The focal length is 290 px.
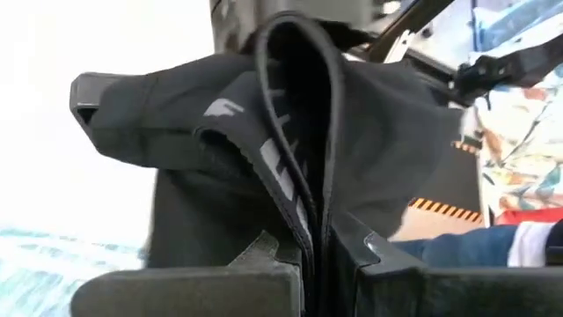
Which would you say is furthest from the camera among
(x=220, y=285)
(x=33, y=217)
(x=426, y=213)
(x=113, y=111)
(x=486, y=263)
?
(x=426, y=213)

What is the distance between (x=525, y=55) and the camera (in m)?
0.533

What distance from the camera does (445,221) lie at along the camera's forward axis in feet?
5.763

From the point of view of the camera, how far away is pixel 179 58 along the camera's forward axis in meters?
0.444

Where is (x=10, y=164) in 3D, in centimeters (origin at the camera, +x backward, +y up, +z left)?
(-33.2, -0.3, 32.1)

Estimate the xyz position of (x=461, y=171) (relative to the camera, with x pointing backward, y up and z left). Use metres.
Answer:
(-1.933, -0.065, -1.213)

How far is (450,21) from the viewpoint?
2.495 m

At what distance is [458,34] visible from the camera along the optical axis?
8.159 feet

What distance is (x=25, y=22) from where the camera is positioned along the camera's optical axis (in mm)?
374

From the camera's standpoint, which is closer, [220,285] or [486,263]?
[220,285]

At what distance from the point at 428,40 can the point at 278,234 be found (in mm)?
2707

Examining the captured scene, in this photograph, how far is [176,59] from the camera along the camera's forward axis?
17.41 inches

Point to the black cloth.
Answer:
(290, 177)

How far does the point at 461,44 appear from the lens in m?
2.461

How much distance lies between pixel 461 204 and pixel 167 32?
2002mm

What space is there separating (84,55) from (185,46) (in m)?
0.140

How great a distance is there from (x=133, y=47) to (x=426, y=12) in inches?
18.28

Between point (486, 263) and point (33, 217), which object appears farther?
point (486, 263)
